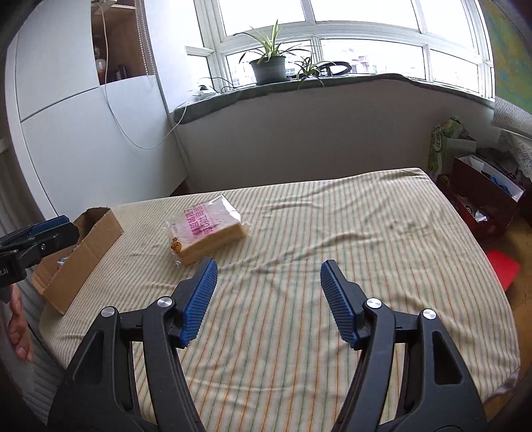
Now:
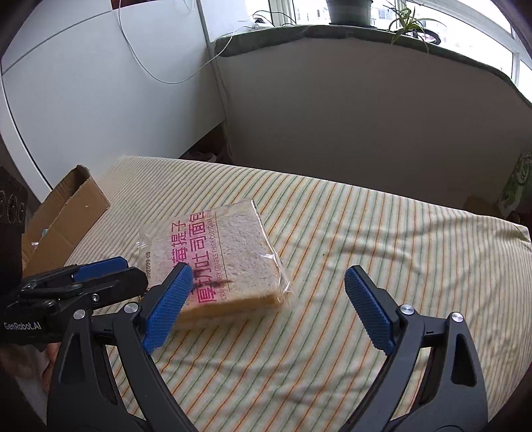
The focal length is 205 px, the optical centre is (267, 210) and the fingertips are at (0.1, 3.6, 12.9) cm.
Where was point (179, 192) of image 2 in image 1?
[176, 212]
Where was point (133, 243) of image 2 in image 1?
[152, 241]
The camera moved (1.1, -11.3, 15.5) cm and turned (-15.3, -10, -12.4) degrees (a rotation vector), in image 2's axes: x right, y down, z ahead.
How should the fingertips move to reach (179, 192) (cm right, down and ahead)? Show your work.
In image 1: (176, 212)
Lens distortion: small
Corrected for the turn = (176, 212) rotated by (15.3, 10, 12.4) degrees = (221, 142)
Parallax in y = 142 - 192 = -50 px
Pixels from centre = 142 - 210 = -68 px
Depth = (focal length × move down - pixels from centre × move ahead) / parallax = (205 × (-11.3) - (-68) × 15.5) / (-50) = (-2316.5 - (-1054)) / (-50) = -1262.5 / (-50) = 25.2 cm
Right of the camera ≈ -11.5 cm
Down from the camera ≈ -2.3 cm
Offset = (right, down, depth) - fingertips = (-11.5, -2.3, 25.2) - (0.1, 3.6, 12.9) = (-11.6, -5.9, 12.3) cm
Would closing now pinch that exact spot? no
